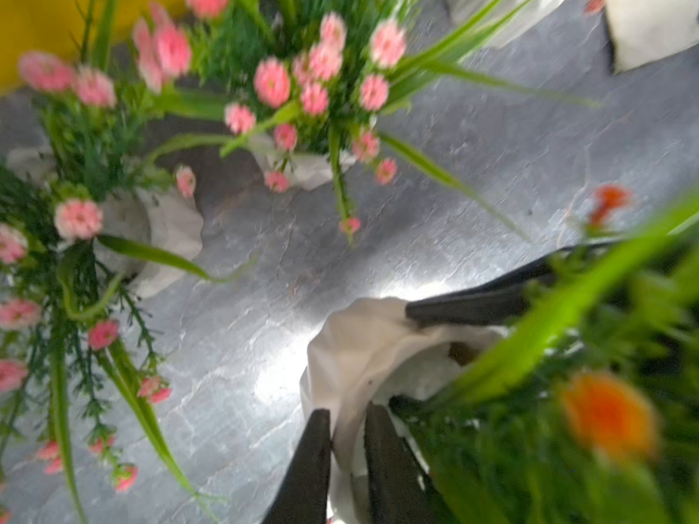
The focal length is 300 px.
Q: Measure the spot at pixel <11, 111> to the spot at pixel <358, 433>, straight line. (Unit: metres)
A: 0.305 m
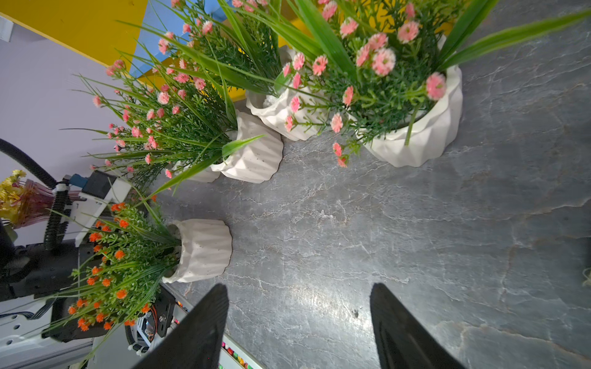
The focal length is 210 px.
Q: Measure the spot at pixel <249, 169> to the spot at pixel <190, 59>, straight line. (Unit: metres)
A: 0.136 m
